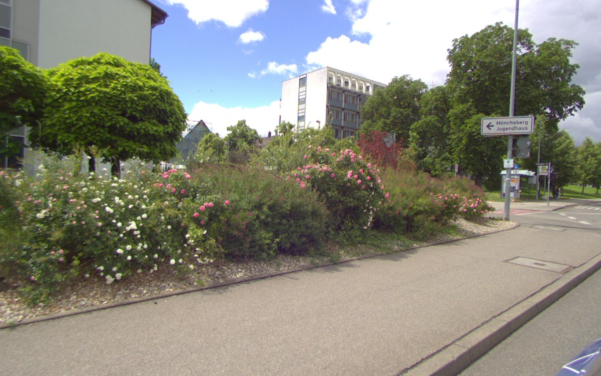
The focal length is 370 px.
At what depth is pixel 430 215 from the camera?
29.6 feet

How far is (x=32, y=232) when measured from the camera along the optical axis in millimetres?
3800

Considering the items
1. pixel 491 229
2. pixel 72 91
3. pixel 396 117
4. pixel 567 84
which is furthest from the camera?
pixel 396 117

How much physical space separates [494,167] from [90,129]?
146 feet

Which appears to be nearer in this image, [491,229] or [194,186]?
[194,186]

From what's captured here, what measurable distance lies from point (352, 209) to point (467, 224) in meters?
5.22

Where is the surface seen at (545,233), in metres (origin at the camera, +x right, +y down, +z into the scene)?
(6.95, 1.24, 10.86)

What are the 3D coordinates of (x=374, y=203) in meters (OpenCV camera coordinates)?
(1.54, 0.30, 7.74)

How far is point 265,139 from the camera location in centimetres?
860

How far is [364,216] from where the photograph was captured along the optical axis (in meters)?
7.30

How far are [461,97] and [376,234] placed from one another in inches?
1500

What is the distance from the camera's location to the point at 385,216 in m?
8.31

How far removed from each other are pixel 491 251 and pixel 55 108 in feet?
32.9

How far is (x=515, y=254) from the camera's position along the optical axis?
7640mm

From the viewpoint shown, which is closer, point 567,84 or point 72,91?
point 72,91

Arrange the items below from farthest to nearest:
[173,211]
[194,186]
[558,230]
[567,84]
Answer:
[567,84]
[558,230]
[194,186]
[173,211]

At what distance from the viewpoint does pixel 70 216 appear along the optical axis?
13.2ft

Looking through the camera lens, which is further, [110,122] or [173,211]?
[110,122]

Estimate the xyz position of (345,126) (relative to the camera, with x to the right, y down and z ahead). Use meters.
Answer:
(7.57, -10.14, 63.12)

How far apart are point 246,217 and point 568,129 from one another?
6348cm

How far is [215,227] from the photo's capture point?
527 cm

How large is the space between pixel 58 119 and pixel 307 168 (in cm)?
586

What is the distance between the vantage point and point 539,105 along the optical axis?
131ft
